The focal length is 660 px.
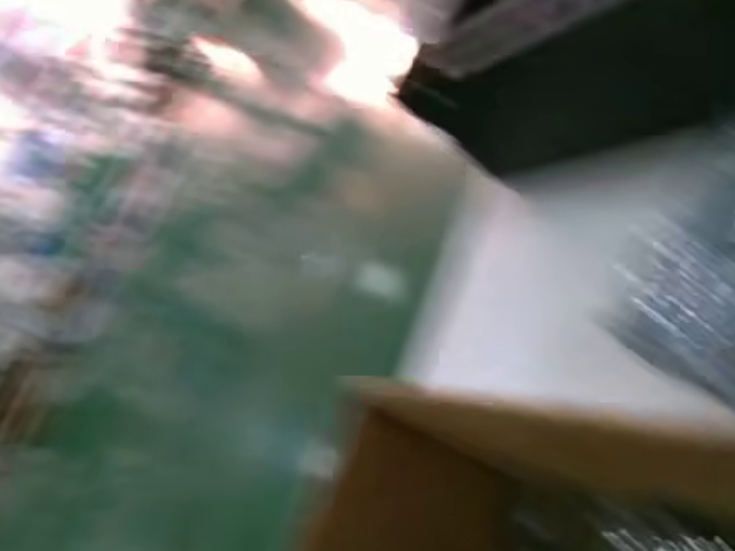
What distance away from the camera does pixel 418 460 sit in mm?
366

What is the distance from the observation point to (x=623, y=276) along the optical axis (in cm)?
46.2

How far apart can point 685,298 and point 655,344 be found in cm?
3.4

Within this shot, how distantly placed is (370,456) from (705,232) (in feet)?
0.814

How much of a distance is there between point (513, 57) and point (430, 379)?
0.268 m

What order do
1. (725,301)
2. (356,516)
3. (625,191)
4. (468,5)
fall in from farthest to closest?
(468,5), (625,191), (725,301), (356,516)

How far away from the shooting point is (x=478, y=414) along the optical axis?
29.2 cm

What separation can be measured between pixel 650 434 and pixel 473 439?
0.136 m

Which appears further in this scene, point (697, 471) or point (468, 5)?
point (468, 5)

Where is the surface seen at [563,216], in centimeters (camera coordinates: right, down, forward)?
(16.2, -4.9, 54.3)

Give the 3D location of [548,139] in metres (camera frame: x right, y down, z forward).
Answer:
(0.145, -0.109, 0.530)

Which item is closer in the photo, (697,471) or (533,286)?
(697,471)

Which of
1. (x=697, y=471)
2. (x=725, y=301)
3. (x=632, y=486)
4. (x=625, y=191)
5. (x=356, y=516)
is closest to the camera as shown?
(x=697, y=471)

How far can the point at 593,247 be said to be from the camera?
49.7 cm

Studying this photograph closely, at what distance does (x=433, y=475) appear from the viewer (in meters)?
0.372

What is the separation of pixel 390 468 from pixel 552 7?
0.295 m

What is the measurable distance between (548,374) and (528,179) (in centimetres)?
20.3

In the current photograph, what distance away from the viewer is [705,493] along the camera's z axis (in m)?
0.260

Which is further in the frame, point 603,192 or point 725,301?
point 603,192

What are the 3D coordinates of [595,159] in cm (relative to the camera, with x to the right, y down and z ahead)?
(18.4, -9.3, 53.2)

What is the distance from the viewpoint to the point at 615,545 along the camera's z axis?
1.156ft

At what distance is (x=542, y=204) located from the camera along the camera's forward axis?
0.572 m

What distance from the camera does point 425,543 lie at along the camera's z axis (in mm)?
367
